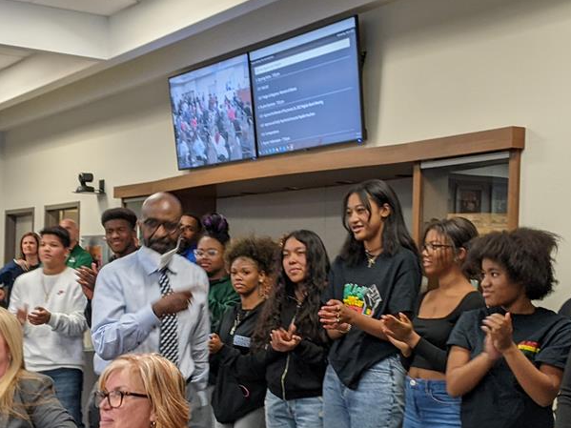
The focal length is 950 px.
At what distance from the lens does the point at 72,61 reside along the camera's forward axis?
789cm

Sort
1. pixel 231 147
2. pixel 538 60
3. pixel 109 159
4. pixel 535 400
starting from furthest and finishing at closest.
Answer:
pixel 109 159 > pixel 231 147 > pixel 538 60 > pixel 535 400

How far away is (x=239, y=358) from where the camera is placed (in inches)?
163

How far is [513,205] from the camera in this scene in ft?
14.4

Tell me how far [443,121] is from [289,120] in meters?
1.28

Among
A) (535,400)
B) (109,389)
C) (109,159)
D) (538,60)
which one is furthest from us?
(109,159)

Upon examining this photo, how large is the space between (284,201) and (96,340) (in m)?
3.24

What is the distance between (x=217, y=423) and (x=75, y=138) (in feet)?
17.6

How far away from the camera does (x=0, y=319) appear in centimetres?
324

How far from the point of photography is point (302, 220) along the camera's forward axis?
21.3 ft

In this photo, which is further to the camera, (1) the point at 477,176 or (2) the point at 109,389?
(1) the point at 477,176

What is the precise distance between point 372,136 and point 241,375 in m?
1.89

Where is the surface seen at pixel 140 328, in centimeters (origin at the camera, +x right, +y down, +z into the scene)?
(-54, 42, 352)

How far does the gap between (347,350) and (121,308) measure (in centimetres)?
88

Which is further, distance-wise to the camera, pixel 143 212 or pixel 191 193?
pixel 191 193

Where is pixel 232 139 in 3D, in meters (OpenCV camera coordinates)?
(-0.36, -0.50, 6.52)

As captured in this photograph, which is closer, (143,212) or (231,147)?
(143,212)

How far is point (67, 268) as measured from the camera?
18.1ft

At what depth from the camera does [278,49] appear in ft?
19.7

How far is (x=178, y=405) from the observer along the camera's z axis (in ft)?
7.90

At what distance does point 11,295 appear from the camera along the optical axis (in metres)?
5.49

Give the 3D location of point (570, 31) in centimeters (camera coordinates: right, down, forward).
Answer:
(127, -81, 428)

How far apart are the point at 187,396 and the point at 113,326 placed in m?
0.42
